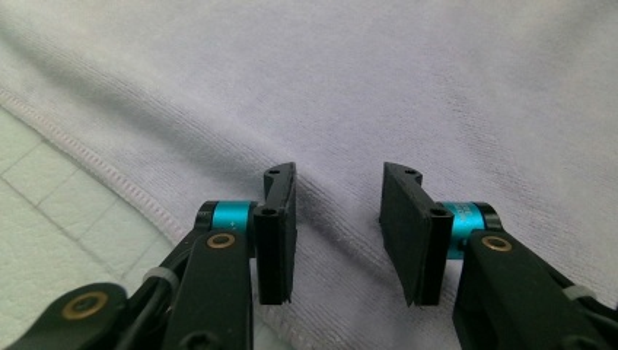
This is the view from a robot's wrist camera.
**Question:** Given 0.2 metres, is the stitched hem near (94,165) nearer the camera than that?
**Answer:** Yes.

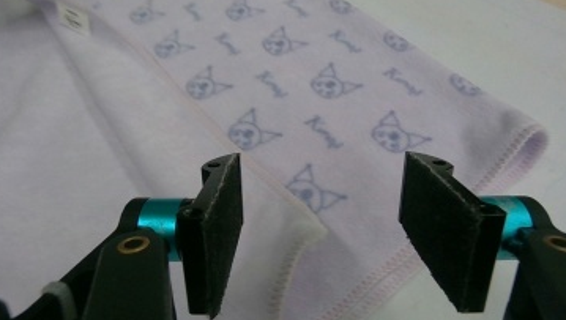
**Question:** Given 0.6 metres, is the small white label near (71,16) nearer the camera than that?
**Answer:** Yes.

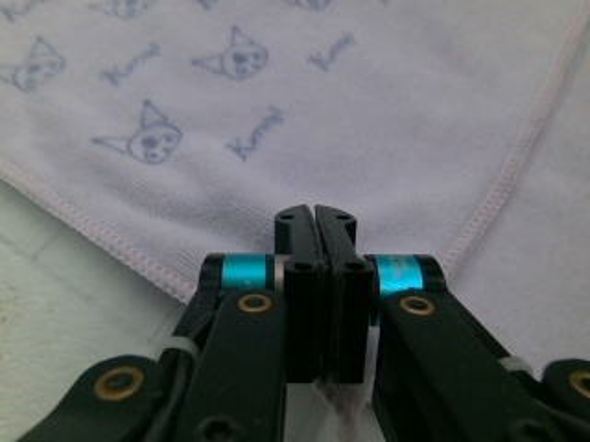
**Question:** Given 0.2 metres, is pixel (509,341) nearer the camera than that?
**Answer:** Yes.

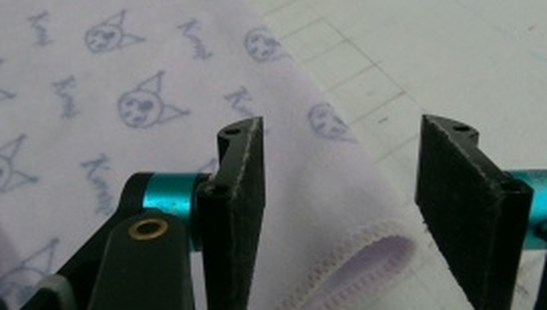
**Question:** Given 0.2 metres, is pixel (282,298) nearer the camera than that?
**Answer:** Yes.

